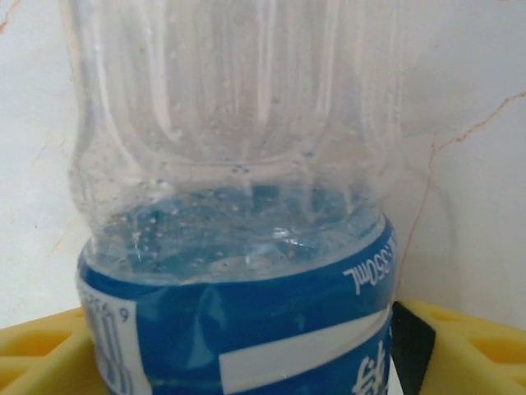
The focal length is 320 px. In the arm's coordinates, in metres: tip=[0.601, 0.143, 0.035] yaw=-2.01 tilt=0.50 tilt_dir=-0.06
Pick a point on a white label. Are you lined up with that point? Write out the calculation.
White label: at (110, 316)
Where the gripper would land: (266, 313)
Offset right in the image: about -0.019 m
Offset up in the image: about 0.013 m
Image right, in the arm's axes = (cos(yaw), sin(yaw)) = (cos(-2.01), sin(-2.01)) = (-0.425, -0.905)
Image up, in the arm's axes = (-sin(yaw), cos(yaw)) = (0.905, -0.425)
Move = offset right * image right + offset up * image up = -0.019 * (-0.425, -0.905) + 0.013 * (0.905, -0.425) = (0.020, 0.012) m
Goal = tip + move = (0.601, 0.143) + (0.020, 0.012) = (0.621, 0.155) m
Distance to move = sqrt(0.020^2 + 0.012^2) = 0.023 m
Lined up (within 0.02 m)? 0.023 >= 0.02, so no
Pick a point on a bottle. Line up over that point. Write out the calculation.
Bottle: at (234, 160)
Where the gripper would land: (266, 313)
Offset right in the image: about -0.013 m
Offset up in the image: about 0.046 m
Image right, in the arm's axes = (cos(yaw), sin(yaw)) = (cos(-2.01), sin(-2.01)) = (-0.425, -0.905)
Image up, in the arm's axes = (-sin(yaw), cos(yaw)) = (0.905, -0.425)
Move = offset right * image right + offset up * image up = -0.013 * (-0.425, -0.905) + 0.046 * (0.905, -0.425) = (0.047, -0.008) m
Goal = tip + move = (0.601, 0.143) + (0.047, -0.008) = (0.648, 0.135) m
Distance to move = sqrt(0.047^2 + (-0.008)^2) = 0.048 m
Lined up before the move (within 0.02 m)? 0.048 >= 0.02, so no
